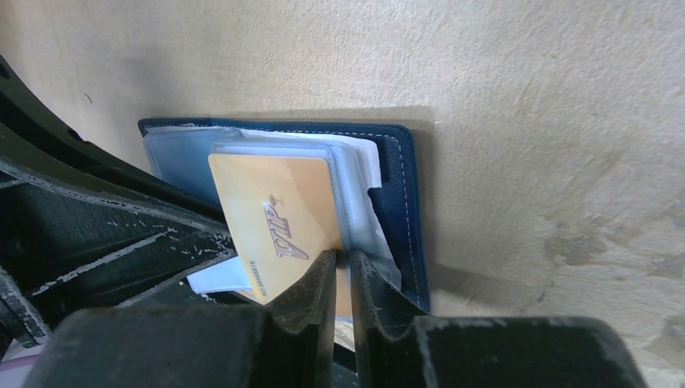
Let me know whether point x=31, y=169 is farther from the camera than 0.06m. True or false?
True

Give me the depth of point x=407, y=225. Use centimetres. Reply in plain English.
The camera sees point x=407, y=225 at a depth of 12.7cm.

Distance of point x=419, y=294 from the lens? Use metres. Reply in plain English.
The distance from the camera to point x=419, y=294 is 0.141m.

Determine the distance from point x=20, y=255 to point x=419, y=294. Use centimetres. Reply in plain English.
The vector from point x=20, y=255 to point x=419, y=294 has a length of 14.9cm.

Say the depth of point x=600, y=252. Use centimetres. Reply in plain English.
The estimated depth of point x=600, y=252 from the camera is 10.3cm.

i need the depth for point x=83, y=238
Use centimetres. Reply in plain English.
The camera sees point x=83, y=238 at a depth of 13.6cm.

